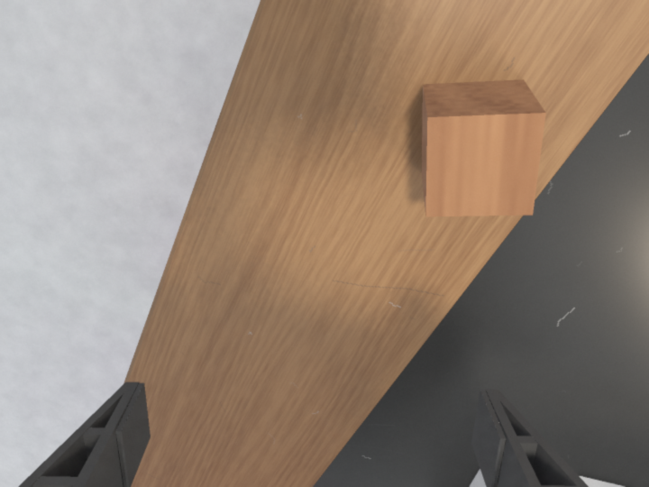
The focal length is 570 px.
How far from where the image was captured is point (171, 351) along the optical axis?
28.6 cm

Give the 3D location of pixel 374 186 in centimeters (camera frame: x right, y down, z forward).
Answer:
(2.0, -2.3, 22.6)

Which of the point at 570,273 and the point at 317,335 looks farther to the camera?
the point at 317,335

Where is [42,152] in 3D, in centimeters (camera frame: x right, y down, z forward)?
(-57.1, -18.4, 115.4)

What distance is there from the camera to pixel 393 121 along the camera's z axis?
211 millimetres

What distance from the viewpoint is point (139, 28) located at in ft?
3.29

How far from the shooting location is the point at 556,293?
244 millimetres

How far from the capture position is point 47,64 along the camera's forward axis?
105.4 cm

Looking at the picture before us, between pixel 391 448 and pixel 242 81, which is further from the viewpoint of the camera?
pixel 391 448

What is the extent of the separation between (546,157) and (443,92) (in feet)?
0.17

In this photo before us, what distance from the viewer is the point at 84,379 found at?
1500mm

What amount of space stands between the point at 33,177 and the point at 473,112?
47.56 inches

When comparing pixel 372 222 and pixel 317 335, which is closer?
pixel 372 222

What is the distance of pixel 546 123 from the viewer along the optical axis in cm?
20.6

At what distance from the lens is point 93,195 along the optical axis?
1195 millimetres

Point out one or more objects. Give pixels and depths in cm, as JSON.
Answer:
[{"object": "cube", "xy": [480, 148], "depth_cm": 17.7}]

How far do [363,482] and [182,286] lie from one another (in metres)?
0.16

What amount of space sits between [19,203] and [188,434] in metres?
1.09
